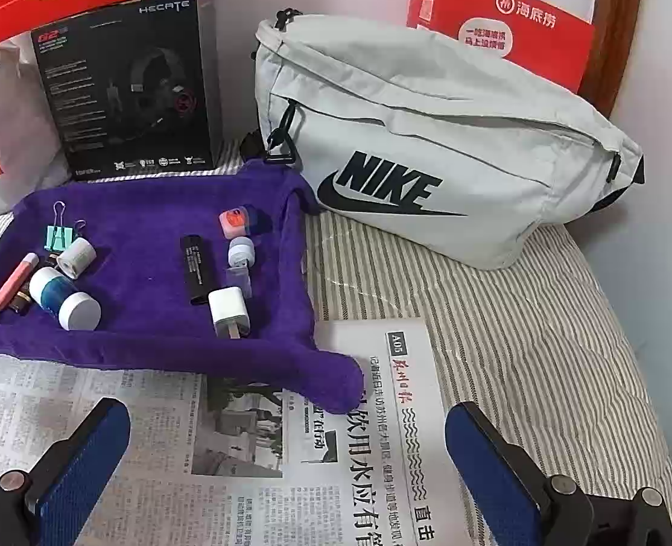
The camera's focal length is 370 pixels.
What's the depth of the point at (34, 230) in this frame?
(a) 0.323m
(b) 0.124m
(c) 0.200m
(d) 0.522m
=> (a) 0.323m
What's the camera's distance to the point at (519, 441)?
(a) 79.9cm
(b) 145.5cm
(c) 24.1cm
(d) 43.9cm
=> (c) 24.1cm
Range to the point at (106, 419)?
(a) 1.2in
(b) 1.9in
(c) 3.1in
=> (c) 3.1in
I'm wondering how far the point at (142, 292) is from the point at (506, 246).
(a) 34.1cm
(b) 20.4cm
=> (a) 34.1cm
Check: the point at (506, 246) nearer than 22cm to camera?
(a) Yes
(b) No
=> (b) No
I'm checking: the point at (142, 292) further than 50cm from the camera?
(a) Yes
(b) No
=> (b) No
